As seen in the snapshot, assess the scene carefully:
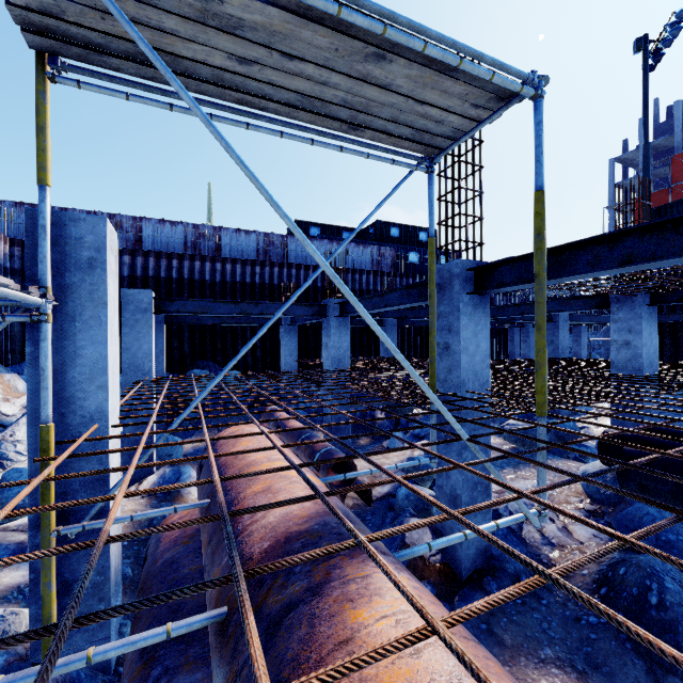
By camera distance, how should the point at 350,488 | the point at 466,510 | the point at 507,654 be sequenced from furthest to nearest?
the point at 507,654 > the point at 350,488 > the point at 466,510

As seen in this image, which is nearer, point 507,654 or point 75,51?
point 75,51

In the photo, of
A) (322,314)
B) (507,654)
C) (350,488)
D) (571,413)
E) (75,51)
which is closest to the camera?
(350,488)

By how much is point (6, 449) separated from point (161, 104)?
873cm

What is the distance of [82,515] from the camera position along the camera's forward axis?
3174 millimetres

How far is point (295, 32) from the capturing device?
259 cm

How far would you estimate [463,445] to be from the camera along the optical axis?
511cm

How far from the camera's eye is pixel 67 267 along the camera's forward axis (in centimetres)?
313

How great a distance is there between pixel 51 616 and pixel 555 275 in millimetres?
5915

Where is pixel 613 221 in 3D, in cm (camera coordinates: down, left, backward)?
(-1879, -4250, -5344)

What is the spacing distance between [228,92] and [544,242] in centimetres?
324

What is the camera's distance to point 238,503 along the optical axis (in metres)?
2.83

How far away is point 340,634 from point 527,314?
32.9ft

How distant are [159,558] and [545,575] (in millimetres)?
4256

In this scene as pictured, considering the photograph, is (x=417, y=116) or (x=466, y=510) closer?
(x=466, y=510)

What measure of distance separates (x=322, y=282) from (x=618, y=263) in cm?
1723

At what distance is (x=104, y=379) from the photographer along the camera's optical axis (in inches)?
128

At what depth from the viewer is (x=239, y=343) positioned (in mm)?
17953

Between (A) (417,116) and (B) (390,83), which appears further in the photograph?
(A) (417,116)

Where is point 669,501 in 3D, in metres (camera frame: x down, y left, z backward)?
(2.11, -4.35, -4.52)

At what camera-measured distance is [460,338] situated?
509 cm

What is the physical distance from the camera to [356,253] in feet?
77.5

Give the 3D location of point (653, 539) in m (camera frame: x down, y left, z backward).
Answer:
(2.95, -4.65, -5.08)
